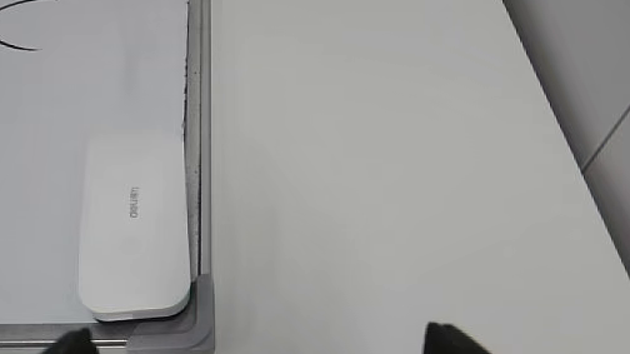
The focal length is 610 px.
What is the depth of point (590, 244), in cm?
40.5
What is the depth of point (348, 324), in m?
0.357
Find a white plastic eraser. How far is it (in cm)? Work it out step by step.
Location: (133, 239)
Opposite edges: (81, 227), (186, 227)
Size in pixels = 186 - 81 = 105 px
Actual size: about 6.0 cm
Distance from the camera = focal length * actual size / size in pixels = 610 * 6.0 / 105 = 34.9 cm
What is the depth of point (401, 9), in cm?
54.9
